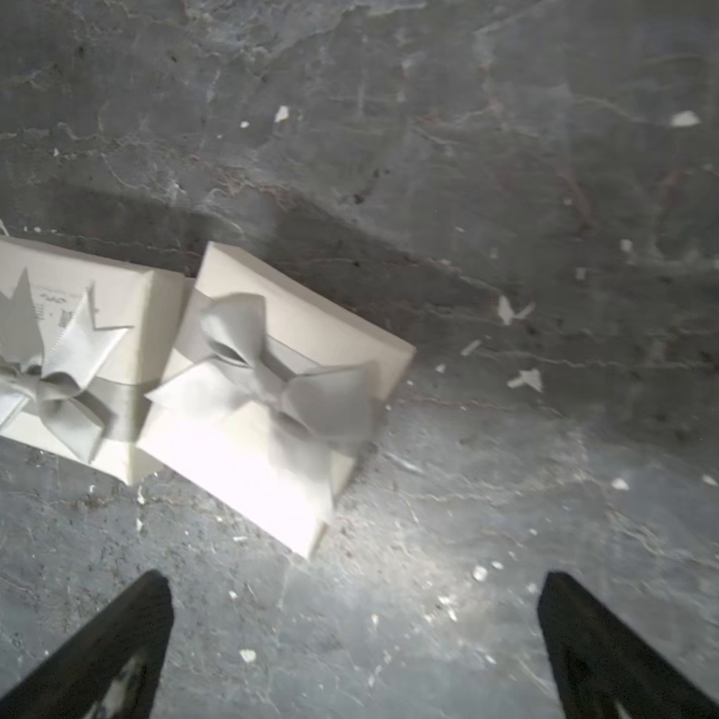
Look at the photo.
Give me the side offset to the box at 220,449, measured from the fingertips. I need it in centimeters.
5.1 centimeters left.
If the hand keeps moving straight where it points, how far until the fingertips are level with the box at 220,449 in centimeters?
4.3 centimeters.
